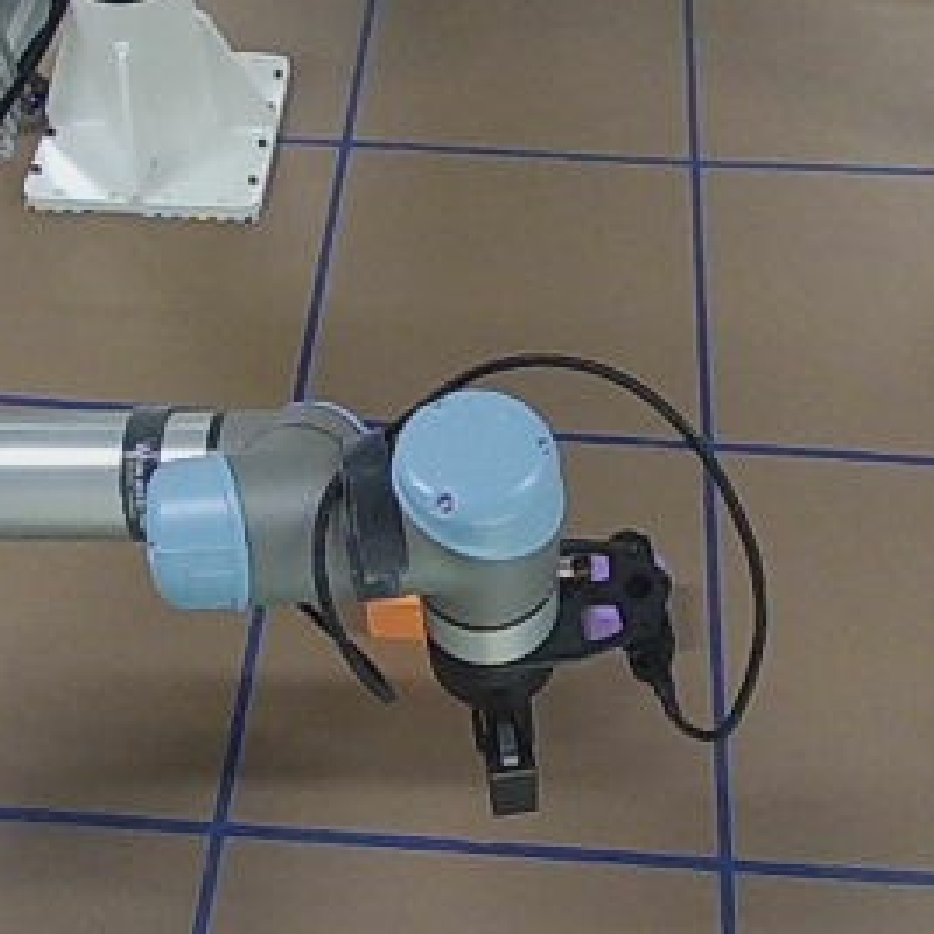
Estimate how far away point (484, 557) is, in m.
0.585
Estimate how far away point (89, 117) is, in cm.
145.6
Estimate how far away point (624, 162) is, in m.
1.457
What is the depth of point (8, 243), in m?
1.383
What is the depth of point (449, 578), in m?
0.602
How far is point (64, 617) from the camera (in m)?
1.125
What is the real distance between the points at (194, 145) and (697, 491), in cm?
68.5
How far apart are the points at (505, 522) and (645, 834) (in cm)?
53.7
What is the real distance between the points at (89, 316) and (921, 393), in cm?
84.1
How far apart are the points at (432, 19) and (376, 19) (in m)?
0.070
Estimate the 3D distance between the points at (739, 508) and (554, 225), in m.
0.401
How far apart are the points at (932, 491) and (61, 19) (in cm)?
99.1
